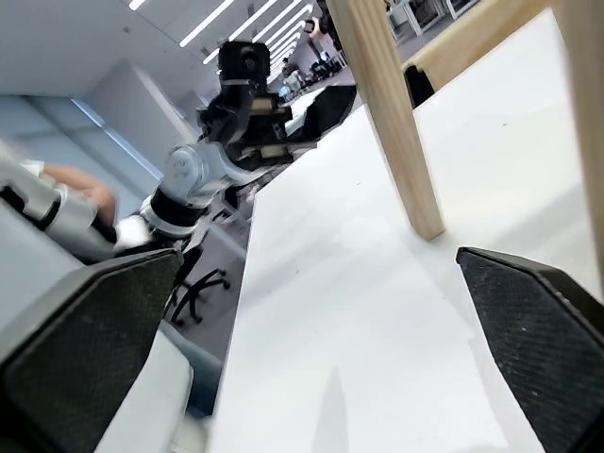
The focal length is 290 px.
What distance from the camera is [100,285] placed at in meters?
0.063

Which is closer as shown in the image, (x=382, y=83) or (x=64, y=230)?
(x=382, y=83)

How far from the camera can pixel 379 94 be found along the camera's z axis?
0.178 meters

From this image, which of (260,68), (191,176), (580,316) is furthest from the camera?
(191,176)

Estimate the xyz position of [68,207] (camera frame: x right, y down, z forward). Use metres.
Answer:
(-0.271, -0.038, 0.319)

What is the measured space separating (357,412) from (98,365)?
149mm

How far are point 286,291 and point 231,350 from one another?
0.280ft

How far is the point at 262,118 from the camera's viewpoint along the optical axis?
27.3 centimetres

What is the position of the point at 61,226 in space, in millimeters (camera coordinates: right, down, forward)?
(-272, -16, 312)

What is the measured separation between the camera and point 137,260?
0.253ft

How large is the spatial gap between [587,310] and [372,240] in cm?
22.9

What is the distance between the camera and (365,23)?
6.28 inches

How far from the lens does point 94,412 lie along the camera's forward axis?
62mm

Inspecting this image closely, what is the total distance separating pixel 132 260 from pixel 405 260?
20.1 cm

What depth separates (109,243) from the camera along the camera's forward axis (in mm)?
348

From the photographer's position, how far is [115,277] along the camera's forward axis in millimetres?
67

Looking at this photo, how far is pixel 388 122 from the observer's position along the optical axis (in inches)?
7.34

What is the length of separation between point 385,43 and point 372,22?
0.044 feet

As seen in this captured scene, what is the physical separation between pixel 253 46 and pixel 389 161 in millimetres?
159

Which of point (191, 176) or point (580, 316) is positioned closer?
point (580, 316)

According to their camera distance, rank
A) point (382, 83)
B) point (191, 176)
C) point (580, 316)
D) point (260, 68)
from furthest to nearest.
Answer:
point (191, 176), point (260, 68), point (382, 83), point (580, 316)

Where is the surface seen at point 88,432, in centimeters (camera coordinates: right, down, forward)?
(-4.8, 4.1, 6.1)

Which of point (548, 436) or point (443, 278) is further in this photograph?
point (443, 278)
